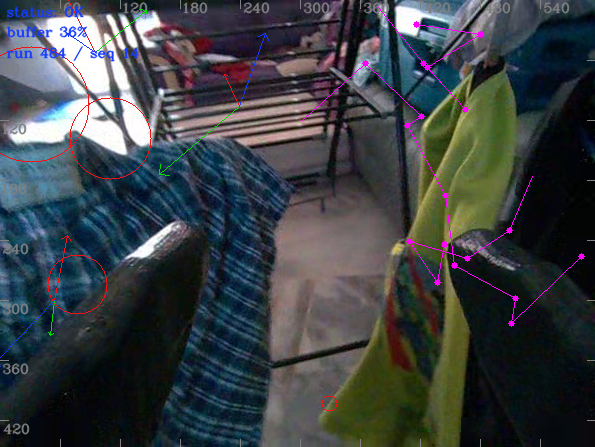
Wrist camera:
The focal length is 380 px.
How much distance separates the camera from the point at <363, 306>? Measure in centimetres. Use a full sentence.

The point at <363, 306> lies at roughly 100.8 cm from the camera.

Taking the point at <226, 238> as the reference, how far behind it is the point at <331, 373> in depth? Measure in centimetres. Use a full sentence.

Relative to the point at <226, 238>, the point at <331, 373> is further back by 56.3 cm.

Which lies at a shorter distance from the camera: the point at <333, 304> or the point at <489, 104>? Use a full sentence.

In this photo, of the point at <333, 304> and the point at <489, 104>, the one closer to the camera is the point at <489, 104>.

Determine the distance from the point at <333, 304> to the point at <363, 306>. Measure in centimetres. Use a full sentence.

The straight-line distance between the point at <333, 304> and the point at <363, 306> is 8.0 cm.

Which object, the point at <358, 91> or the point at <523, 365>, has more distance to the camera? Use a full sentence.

Of the pair the point at <358, 91> and the point at <523, 365>, the one farther out is the point at <358, 91>.

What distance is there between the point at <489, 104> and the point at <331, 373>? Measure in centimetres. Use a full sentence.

The Euclidean distance from the point at <489, 104> to the point at <331, 373> measures 74.2 cm.

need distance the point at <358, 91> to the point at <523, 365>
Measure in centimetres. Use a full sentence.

From the point at <358, 91> to the point at <523, 365> it is 86.9 cm.

